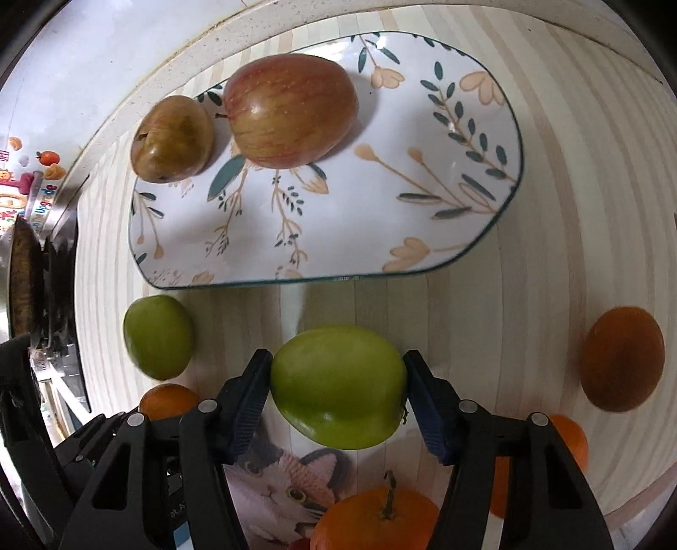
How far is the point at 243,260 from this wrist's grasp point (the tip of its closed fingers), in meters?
0.075

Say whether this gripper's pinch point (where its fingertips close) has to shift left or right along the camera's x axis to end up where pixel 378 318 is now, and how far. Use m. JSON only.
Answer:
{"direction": "right", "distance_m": 0.021}

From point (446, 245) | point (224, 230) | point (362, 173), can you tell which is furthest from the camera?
point (224, 230)

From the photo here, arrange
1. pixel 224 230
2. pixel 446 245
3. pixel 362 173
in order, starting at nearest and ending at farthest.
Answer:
1. pixel 446 245
2. pixel 362 173
3. pixel 224 230

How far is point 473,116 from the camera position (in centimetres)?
10.0

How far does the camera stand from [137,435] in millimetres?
52

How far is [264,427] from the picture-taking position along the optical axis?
156 millimetres

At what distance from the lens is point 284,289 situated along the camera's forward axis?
150 millimetres

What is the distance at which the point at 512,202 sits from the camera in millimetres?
111

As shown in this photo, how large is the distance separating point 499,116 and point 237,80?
125 mm

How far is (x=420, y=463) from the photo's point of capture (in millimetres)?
124

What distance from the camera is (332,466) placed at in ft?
0.462

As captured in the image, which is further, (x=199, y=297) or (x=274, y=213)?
(x=199, y=297)

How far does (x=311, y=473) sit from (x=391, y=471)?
55 millimetres

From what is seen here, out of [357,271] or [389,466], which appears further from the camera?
[389,466]

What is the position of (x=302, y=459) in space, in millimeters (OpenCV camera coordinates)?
(-23, 116, 147)

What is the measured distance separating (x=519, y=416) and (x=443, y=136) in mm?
160

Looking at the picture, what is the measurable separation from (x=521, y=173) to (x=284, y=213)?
12.5cm

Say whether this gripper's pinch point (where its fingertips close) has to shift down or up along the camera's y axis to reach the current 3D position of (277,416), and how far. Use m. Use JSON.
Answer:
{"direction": "down", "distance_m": 0.047}

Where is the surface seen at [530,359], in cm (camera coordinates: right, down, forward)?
(10.4, 3.9, 10.7)

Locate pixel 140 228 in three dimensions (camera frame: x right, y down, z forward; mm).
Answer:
(-164, -49, 169)

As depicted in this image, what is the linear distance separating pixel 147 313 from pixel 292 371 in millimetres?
115

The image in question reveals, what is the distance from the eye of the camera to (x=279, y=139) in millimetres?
96

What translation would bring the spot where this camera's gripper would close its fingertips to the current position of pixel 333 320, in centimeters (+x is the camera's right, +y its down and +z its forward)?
(-0.3, -1.9, 1.2)

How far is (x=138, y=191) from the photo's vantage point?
0.556 feet

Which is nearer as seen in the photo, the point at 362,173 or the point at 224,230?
the point at 362,173

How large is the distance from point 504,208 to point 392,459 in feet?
0.480
